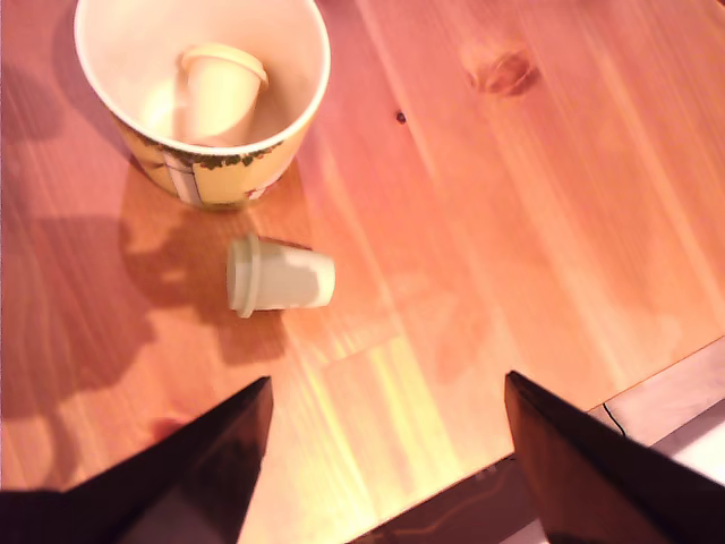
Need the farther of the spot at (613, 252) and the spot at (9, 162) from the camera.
the spot at (613, 252)
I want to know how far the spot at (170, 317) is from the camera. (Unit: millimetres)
roughly 228 mm
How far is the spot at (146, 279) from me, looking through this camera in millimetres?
roughly 229 mm
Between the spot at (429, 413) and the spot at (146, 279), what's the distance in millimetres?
roughly 146 mm
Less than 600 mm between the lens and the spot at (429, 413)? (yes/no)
yes
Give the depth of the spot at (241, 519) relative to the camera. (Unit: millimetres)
roughly 107 mm
